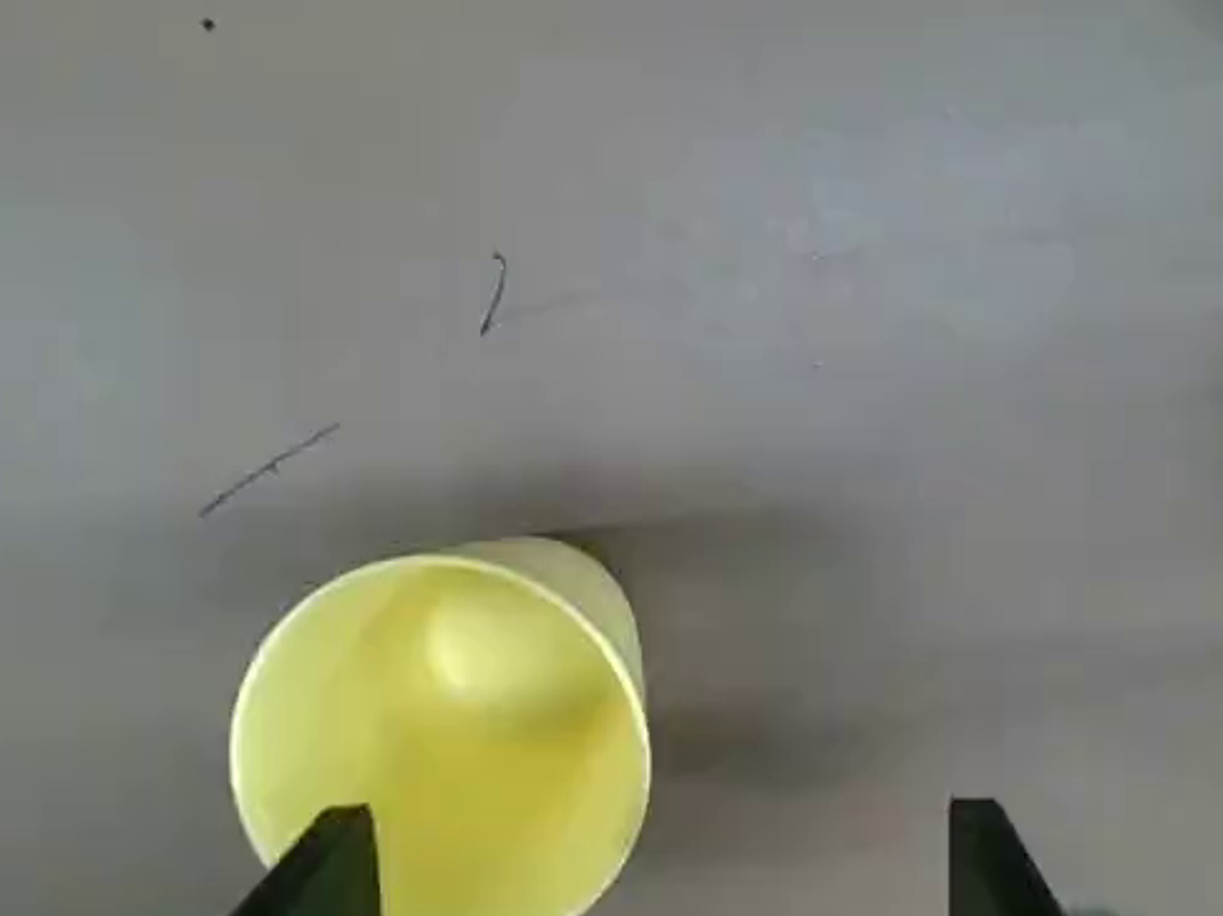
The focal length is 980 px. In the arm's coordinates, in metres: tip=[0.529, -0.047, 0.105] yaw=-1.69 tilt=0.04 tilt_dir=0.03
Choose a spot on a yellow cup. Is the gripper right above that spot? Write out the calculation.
Yellow cup: pixel (441, 741)
Going straight down, the gripper lands at: (696, 645)
Offset right in the picture ≈ -0.062 m
Offset up in the picture ≈ -0.020 m
Picture right, in the arm's axes = (cos(yaw), sin(yaw)) = (cos(-1.69), sin(-1.69)) = (-0.119, -0.993)
Picture up, in the arm's axes = (-sin(yaw), cos(yaw)) = (0.993, -0.119)
Move = offset right × picture right + offset up × picture up = -0.062 × (-0.119, -0.993) + (-0.020) × (0.993, -0.119) = (-0.012, 0.064) m
New position = tip + move = (0.529, -0.047) + (-0.012, 0.064) = (0.517, 0.017) m
Length of the move = √((-0.012)² + 0.064²) = 0.065 m
Lined up (within 0.02 m)? 0.065 ≥ 0.02, so no
